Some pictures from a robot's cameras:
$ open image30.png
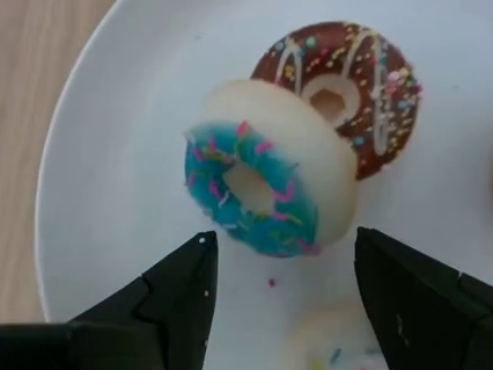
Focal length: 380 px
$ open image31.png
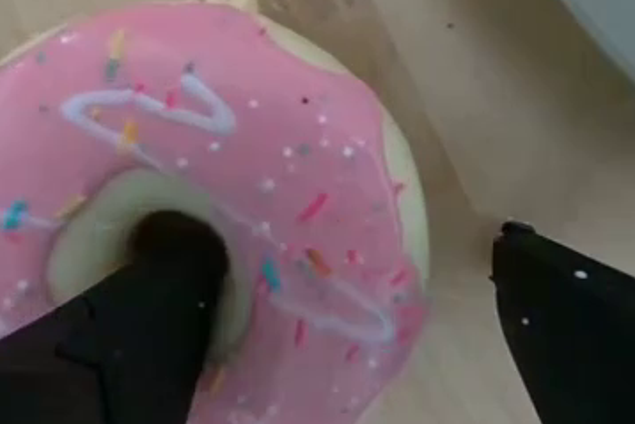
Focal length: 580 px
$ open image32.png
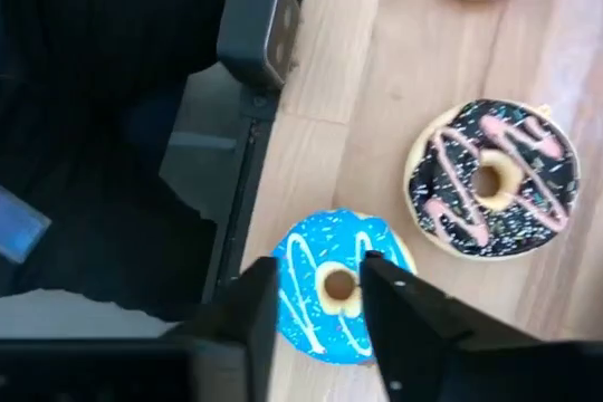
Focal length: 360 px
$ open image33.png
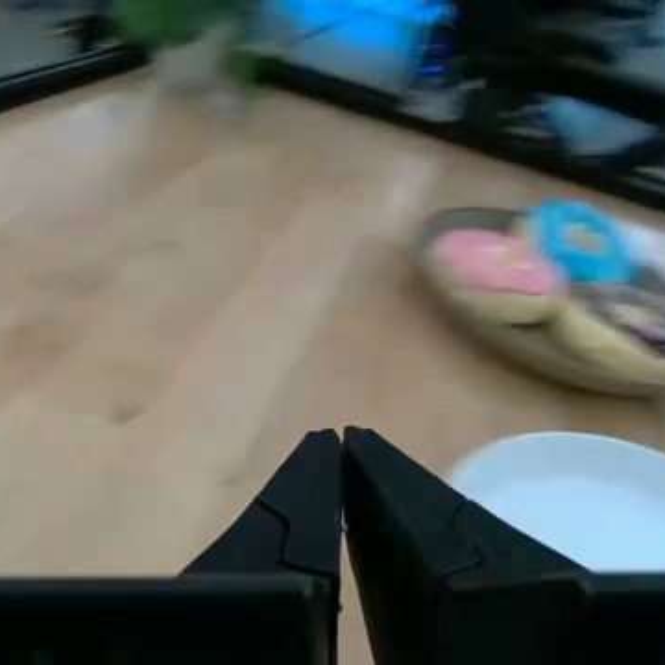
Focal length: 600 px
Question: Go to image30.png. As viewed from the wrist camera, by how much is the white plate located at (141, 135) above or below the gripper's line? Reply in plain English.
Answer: The end-effector-frame vertical offset from the gripper line to the white plate located at (141, 135) comes out to 2.6 cm up.

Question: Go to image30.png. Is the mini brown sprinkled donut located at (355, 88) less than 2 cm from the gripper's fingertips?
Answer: No

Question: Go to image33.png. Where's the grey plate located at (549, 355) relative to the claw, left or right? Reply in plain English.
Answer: To reach the grey plate located at (549, 355), the hand has to go right.

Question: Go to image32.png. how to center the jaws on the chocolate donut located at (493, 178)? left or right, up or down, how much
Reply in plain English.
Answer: In the plane perpendicular to the gripper's axis, the tool must move to align with the chocolate donut located at (493, 178) by 9.9 cm right and 0.1 cm up.

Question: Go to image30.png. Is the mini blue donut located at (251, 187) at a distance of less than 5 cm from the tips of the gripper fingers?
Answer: Yes

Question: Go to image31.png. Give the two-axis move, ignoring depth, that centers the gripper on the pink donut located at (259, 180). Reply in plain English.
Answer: For the TCP to aim directly at the pink donut located at (259, 180), the required in-plane correction is 1.6 cm left and 2.2 cm up.

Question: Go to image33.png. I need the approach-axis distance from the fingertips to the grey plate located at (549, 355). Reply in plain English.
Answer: The grey plate located at (549, 355) lies ahead of the gripper tips, along the gripper axis, by 21.0 cm.

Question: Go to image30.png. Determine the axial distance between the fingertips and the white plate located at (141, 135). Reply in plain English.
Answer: The gripper's remaining advance to be level with the white plate located at (141, 135) is 1.9 cm.

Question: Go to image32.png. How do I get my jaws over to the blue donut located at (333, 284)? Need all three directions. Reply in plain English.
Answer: For the tool tip to get to the blue donut located at (333, 284), move it 1.6 cm right, 5.4 cm down and 7.2 cm forward.

